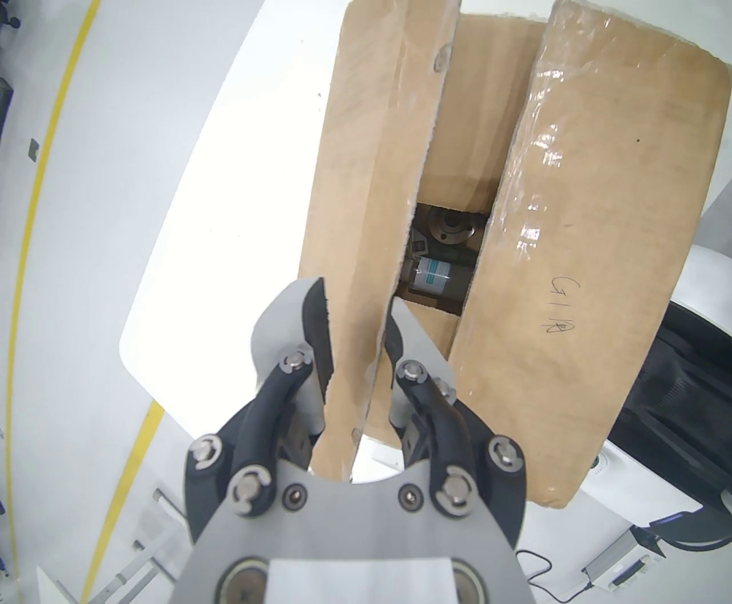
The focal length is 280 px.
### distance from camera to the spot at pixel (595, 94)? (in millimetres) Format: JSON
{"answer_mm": 141}

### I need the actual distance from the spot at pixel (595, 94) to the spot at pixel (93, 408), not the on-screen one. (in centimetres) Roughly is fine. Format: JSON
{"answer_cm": 242}

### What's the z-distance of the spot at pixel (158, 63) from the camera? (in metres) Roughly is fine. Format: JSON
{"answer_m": 1.12}

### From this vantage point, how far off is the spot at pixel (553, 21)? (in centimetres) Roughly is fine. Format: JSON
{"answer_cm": 14}

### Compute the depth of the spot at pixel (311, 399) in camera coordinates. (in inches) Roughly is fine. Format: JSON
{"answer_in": 3}

